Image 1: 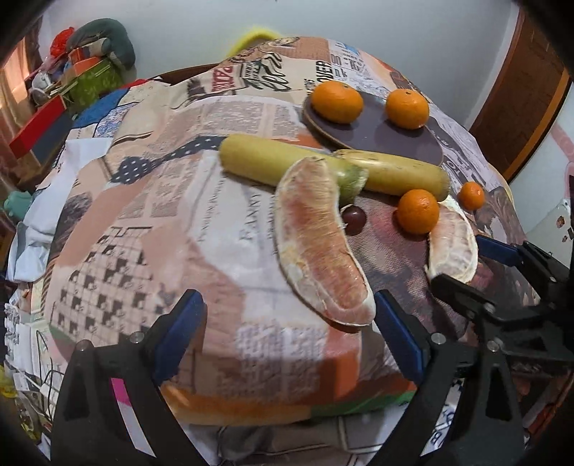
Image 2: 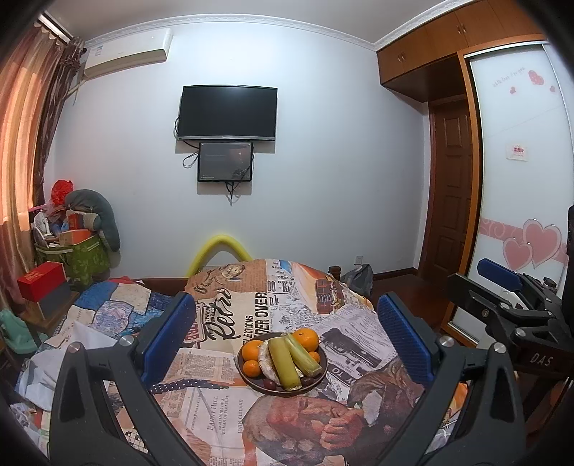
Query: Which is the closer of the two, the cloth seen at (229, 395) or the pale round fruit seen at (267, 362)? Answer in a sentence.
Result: That would be the cloth.
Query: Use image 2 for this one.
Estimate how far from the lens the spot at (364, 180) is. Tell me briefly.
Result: 1886 millimeters or so.
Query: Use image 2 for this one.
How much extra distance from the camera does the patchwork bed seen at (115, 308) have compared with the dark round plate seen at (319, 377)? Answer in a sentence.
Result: The patchwork bed seen at (115, 308) is farther by 350 millimeters.
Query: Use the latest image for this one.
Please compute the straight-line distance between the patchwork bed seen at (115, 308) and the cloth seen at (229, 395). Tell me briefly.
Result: Roughly 785 millimeters.
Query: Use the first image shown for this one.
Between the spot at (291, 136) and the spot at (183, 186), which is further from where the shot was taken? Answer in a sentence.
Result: The more distant is the spot at (291, 136).
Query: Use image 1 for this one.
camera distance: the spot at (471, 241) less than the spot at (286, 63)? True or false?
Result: True
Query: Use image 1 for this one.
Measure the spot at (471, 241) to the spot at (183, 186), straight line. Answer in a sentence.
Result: They're about 246 millimeters apart.
